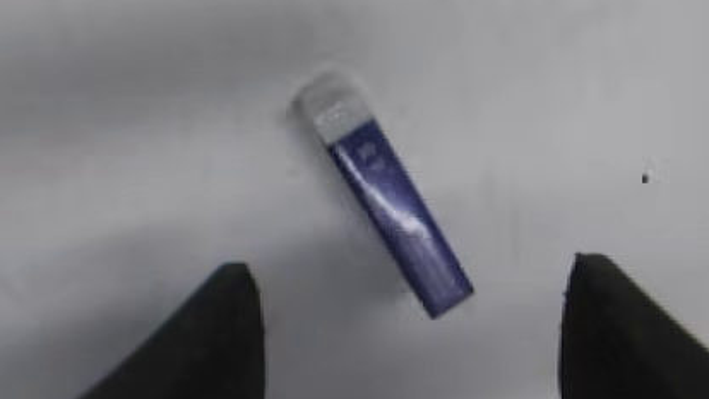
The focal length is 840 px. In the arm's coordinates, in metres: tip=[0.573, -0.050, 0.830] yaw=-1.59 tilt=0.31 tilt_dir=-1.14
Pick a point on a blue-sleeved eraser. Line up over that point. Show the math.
Blue-sleeved eraser: at (384, 197)
Where the gripper would land: (337, 196)
Offset right in the picture ≈ 0.007 m
Offset up in the picture ≈ 0.004 m
Picture right, in the arm's axes = (cos(yaw), sin(yaw)) = (cos(-1.59), sin(-1.59)) = (-0.019, -1.000)
Picture up, in the arm's axes = (-sin(yaw), cos(yaw)) = (1.000, -0.019)
Move = offset right · picture right + offset up · picture up = 0.007 · (-0.019, -1.000) + 0.004 · (1.000, -0.019) = (0.004, -0.007) m
Target = tip + move = (0.573, -0.050) + (0.004, -0.007) = (0.577, -0.057) m
Distance to move = √(0.004² + (-0.007)²) = 0.008 m
Lined up to begin with (within 0.02 m)? 0.008 < 0.02, so yes
